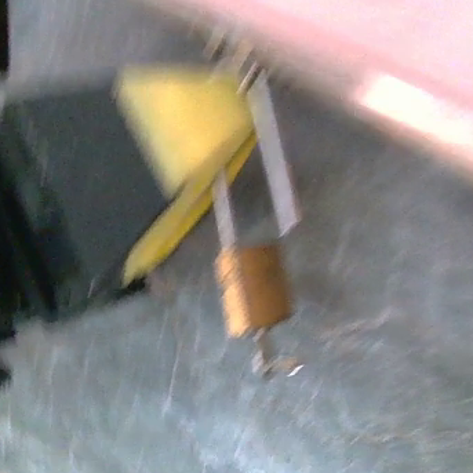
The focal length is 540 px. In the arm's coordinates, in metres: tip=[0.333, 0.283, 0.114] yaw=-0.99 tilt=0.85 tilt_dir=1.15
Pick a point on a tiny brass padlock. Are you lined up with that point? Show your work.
Tiny brass padlock: at (254, 287)
Going straight down, the gripper lands at: (416, 383)
Gap right in the image ≈ -0.032 m
Gap up in the image ≈ 0.028 m
Image right, in the arm's axes = (cos(yaw), sin(yaw)) = (cos(-0.99), sin(-0.99)) = (0.549, -0.836)
Image up, in the arm's axes = (-sin(yaw), cos(yaw)) = (0.836, 0.549)
Move = gap right × image right + gap up × image up = -0.032 × (0.549, -0.836) + 0.028 × (0.836, 0.549) = (0.006, 0.042) m
Goal = tip + move = (0.333, 0.283) + (0.006, 0.042) = (0.339, 0.325) m
Length of the move = √(0.006² + 0.042²) = 0.042 m
Lined up (within 0.02 m)? 0.042 ≥ 0.02, so no
